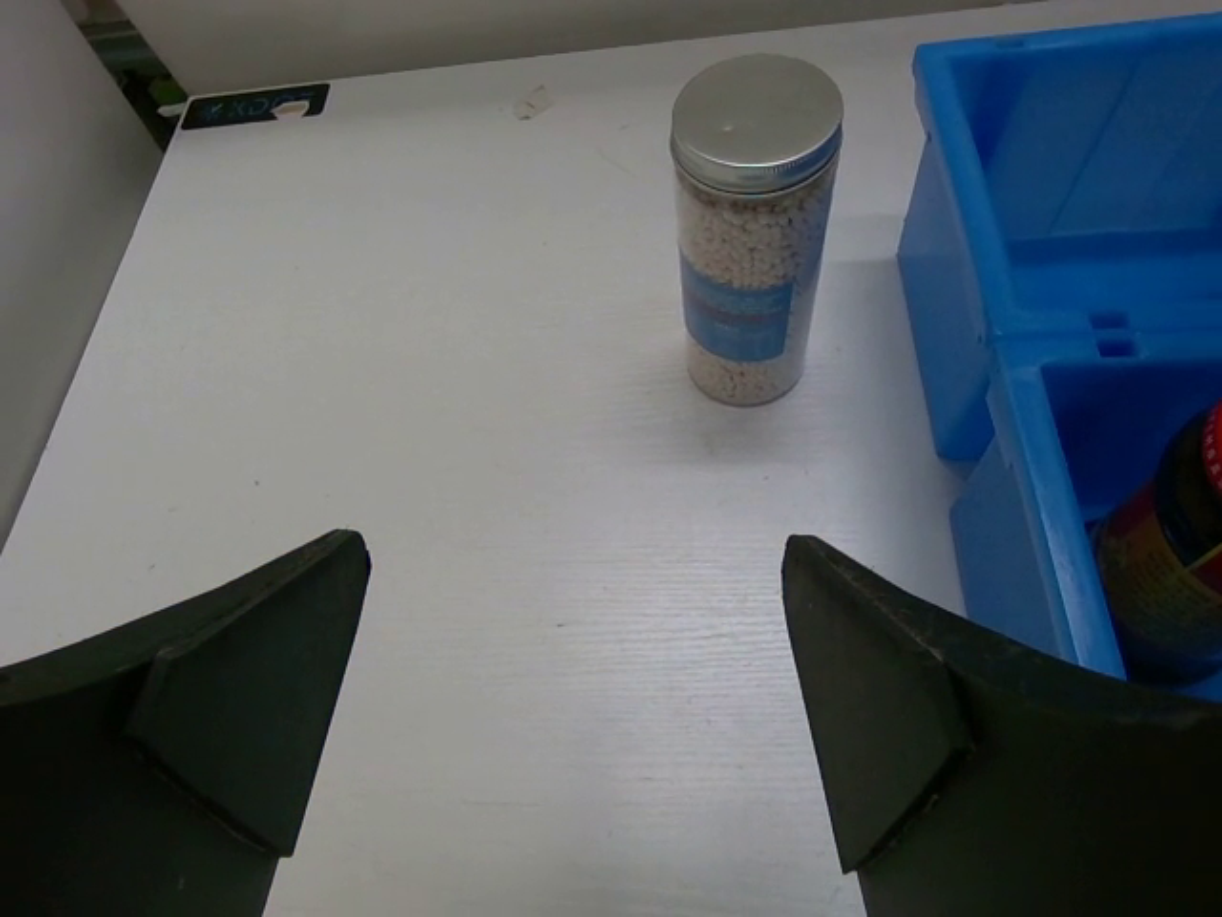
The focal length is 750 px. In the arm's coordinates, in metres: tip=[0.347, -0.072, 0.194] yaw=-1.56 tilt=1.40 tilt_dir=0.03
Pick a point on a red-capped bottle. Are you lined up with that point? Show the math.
Red-capped bottle: at (1159, 543)
Spot straight below the gripper: (632, 726)
Offset right in the picture ≈ 0.164 m
Offset up in the picture ≈ 0.031 m
Picture right, in the arm's axes = (cos(yaw), sin(yaw)) = (cos(-1.56), sin(-1.56)) = (0.011, -1.000)
Picture up, in the arm's axes = (-sin(yaw), cos(yaw)) = (1.000, 0.011)
Move = offset right * picture right + offset up * picture up = 0.164 * (0.011, -1.000) + 0.031 * (1.000, 0.011) = (0.033, -0.164) m
Target = tip + move = (0.347, -0.072) + (0.033, -0.164) = (0.380, -0.236) m
Length of the move = sqrt(0.033^2 + (-0.164)^2) = 0.167 m
Lined up (within 0.02 m)? 0.167 >= 0.02, so no
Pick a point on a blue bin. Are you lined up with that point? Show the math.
Blue bin: at (1062, 239)
Spot straight below the gripper: (632, 726)
Offset right in the picture ≈ 0.229 m
Offset up in the picture ≈ 0.236 m
Picture right, in the arm's axes = (cos(yaw), sin(yaw)) = (cos(-1.56), sin(-1.56)) = (0.011, -1.000)
Picture up, in the arm's axes = (-sin(yaw), cos(yaw)) = (1.000, 0.011)
Move = offset right * picture right + offset up * picture up = 0.229 * (0.011, -1.000) + 0.236 * (1.000, 0.011) = (0.239, -0.226) m
Target = tip + move = (0.347, -0.072) + (0.239, -0.226) = (0.586, -0.298) m
Length of the move = sqrt(0.239^2 + (-0.226)^2) = 0.329 m
Lined up (within 0.02 m)? 0.329 >= 0.02, so no
